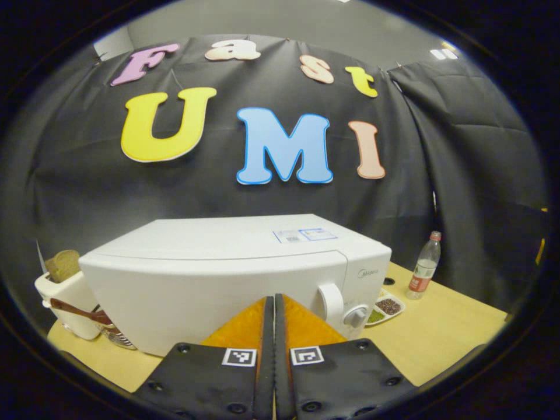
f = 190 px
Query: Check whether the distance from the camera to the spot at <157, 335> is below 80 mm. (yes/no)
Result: No.
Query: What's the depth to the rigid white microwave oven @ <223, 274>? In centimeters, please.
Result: The rigid white microwave oven @ <223, 274> lies at roughly 16.3 cm from the camera.
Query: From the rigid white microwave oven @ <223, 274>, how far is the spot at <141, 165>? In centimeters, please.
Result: A string stretched from the rigid white microwave oven @ <223, 274> to the spot at <141, 165> would measure 53.5 cm.
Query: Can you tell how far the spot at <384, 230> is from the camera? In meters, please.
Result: The depth of the spot at <384, 230> is 0.761 m.
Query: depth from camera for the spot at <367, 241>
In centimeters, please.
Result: The distance between the lens and the spot at <367, 241> is 25.6 cm.
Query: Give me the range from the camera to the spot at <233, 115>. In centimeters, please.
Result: The z-distance from the camera to the spot at <233, 115> is 56.3 cm.
